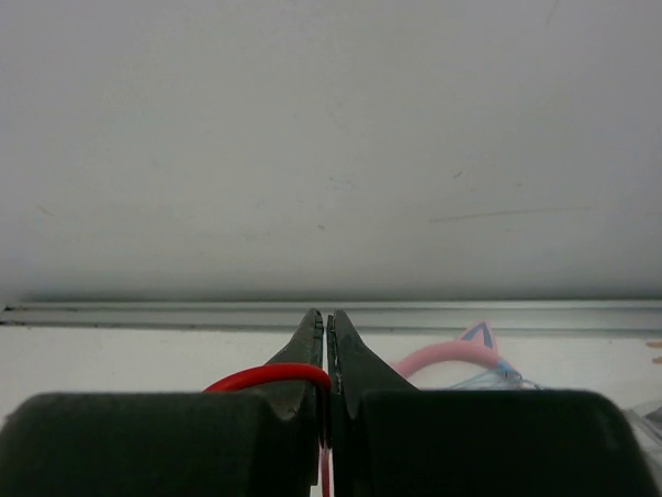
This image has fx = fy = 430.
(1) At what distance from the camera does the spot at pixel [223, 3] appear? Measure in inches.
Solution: 13.0 in
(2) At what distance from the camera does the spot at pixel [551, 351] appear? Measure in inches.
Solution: 20.5 in
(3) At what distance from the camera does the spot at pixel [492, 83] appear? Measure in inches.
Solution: 13.9 in
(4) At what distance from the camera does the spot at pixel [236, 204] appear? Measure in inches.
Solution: 20.8 in
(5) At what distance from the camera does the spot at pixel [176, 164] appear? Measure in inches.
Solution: 19.1 in
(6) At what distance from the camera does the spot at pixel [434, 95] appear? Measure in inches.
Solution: 14.6 in
